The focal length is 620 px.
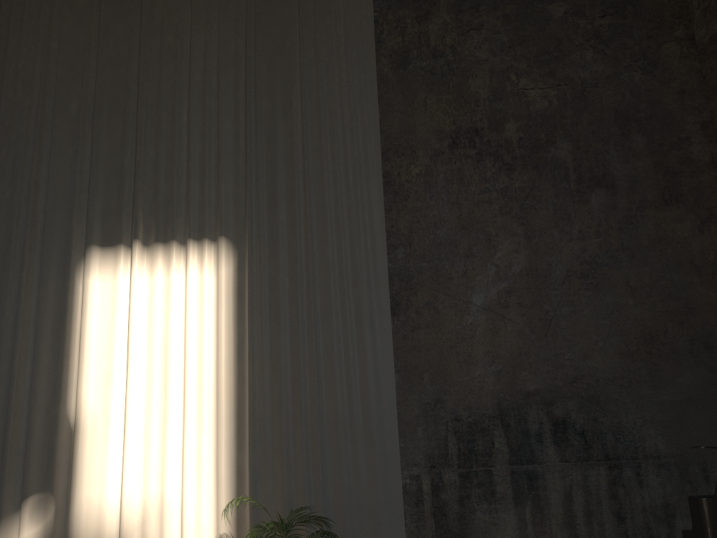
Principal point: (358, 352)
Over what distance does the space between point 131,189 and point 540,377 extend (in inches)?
211

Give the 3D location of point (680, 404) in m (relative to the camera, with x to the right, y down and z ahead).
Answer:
(3.45, 0.56, 6.60)

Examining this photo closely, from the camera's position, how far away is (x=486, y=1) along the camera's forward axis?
7.94m

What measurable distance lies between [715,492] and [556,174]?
4.46m

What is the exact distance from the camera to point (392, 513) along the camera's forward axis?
6431 millimetres

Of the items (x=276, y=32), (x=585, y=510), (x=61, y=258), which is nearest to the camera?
(x=585, y=510)

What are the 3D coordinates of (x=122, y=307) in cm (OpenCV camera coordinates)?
(-275, -52, 717)

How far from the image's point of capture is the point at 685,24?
764cm

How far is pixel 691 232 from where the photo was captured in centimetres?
703

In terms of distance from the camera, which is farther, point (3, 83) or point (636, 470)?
point (3, 83)

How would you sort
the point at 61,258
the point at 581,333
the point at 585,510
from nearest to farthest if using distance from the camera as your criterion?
the point at 585,510
the point at 581,333
the point at 61,258

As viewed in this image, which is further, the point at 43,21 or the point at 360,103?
the point at 43,21

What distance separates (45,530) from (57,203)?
152 inches

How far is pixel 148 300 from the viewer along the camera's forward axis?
719 cm

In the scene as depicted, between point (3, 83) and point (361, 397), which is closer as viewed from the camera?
point (361, 397)

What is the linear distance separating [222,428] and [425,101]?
4.69 meters

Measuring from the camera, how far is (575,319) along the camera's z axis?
6.90 metres

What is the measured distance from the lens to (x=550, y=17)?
781cm

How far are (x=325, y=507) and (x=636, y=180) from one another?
5192 mm

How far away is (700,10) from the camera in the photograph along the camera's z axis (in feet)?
24.7

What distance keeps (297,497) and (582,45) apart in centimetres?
649

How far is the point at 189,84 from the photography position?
25.7ft

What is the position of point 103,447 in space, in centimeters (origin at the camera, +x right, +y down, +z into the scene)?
(-281, 106, 679)
